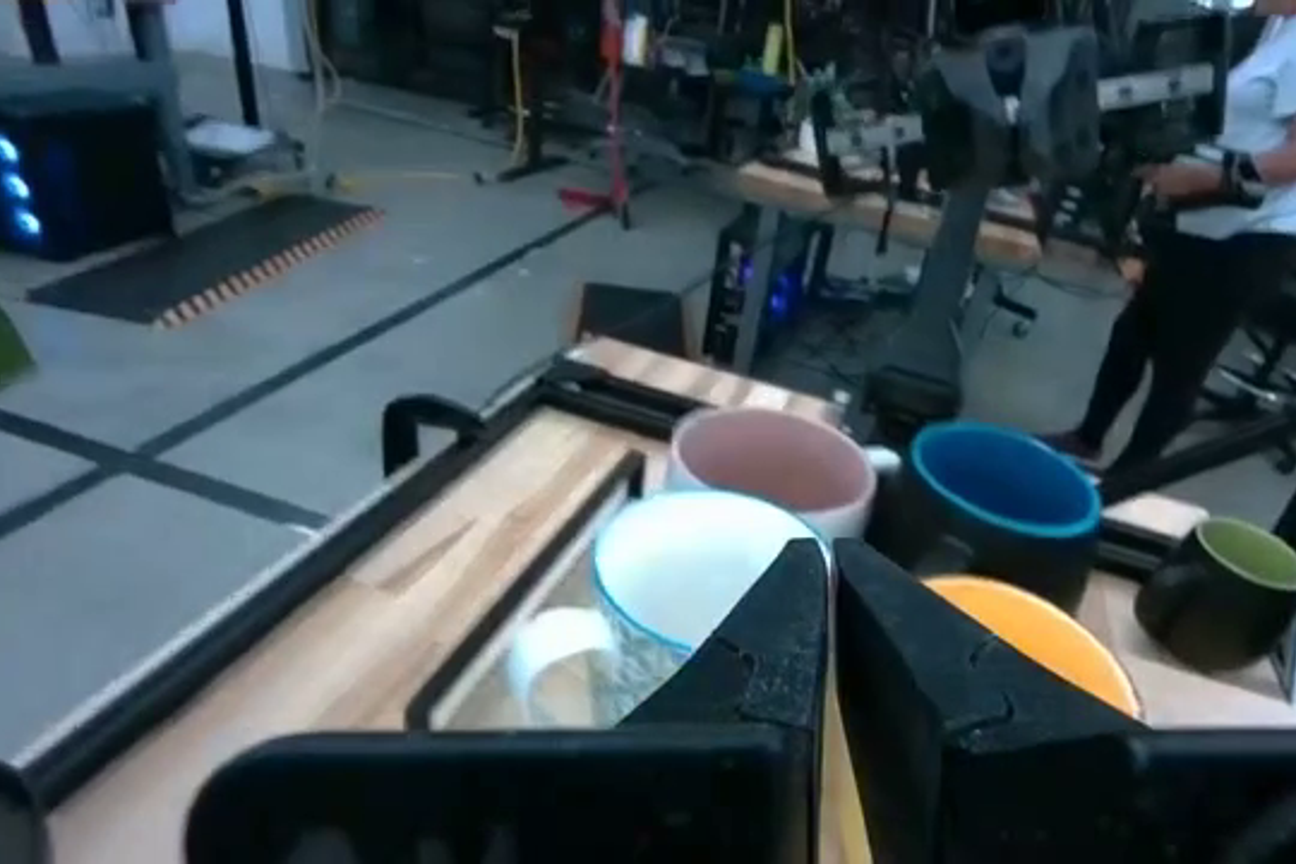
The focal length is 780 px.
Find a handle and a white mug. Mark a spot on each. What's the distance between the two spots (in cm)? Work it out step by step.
Handle: pixel (570, 632), depth: about 24.5 cm
White mug: pixel (687, 548), depth: about 27.4 cm
Difference in the image plane: about 4.1 cm
Depth difference = 27.4 - 24.5 = 2.9 cm
Total distance = sqrt(difference in the image plane^2 + depth difference^2) = sqrt(4.1^2 + 2.9^2) = 5.0 cm
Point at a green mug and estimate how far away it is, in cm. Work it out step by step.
Location: (1220, 596)
Edge pixels: (1176, 654), (1273, 538)
Apparent span = sqrt((1273 - 1176)^2 + (654 - 538)^2) = 151 px
Real span: about 14.1 cm
Distance = focal length * real span / apparent span = 780 * 14.1 / 151 = 72.8 cm
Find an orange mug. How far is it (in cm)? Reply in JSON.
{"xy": [1023, 620], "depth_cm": 27.8}
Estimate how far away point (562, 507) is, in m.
0.737
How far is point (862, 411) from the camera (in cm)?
68.3
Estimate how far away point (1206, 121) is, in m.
0.347
